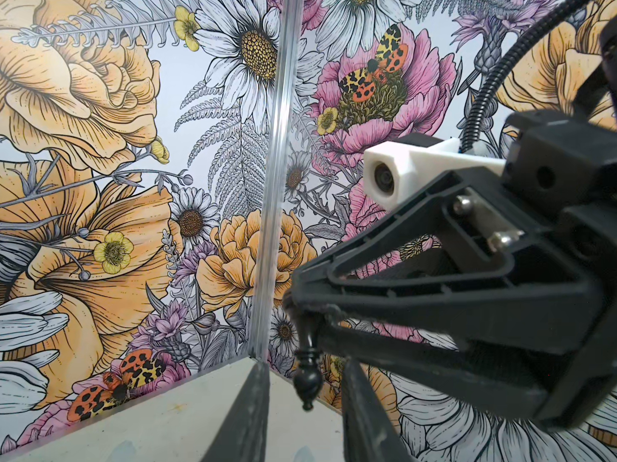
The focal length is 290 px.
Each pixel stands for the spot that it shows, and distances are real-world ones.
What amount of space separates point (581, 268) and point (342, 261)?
65mm

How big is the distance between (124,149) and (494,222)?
1.816ft

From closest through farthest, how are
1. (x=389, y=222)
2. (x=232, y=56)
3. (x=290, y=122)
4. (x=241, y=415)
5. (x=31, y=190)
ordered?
(x=241, y=415), (x=389, y=222), (x=31, y=190), (x=232, y=56), (x=290, y=122)

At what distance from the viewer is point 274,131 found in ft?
2.396

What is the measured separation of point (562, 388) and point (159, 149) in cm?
59.2

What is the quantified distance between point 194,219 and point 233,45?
0.373 m

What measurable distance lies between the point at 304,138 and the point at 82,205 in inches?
18.33

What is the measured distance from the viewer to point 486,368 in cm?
9.2

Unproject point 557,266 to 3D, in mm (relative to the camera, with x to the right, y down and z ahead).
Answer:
(65, 9, 76)

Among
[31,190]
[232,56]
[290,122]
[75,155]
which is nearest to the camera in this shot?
[31,190]

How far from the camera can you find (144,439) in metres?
0.447

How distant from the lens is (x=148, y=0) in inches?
18.81

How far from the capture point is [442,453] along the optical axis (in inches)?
20.35

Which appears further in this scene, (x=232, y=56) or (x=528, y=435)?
(x=232, y=56)

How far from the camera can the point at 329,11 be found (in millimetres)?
657

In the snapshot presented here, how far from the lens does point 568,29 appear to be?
1.338 ft

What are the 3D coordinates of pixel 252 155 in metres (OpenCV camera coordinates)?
(-0.139, -0.176, 0.697)

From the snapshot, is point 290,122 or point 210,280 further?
point 290,122

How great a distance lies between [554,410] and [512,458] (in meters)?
0.506

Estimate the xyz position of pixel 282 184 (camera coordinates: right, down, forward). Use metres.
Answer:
(-0.068, -0.116, 0.741)

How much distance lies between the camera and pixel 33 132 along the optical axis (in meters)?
0.390

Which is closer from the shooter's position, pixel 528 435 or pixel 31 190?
pixel 31 190

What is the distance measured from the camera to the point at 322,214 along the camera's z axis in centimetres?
67.2
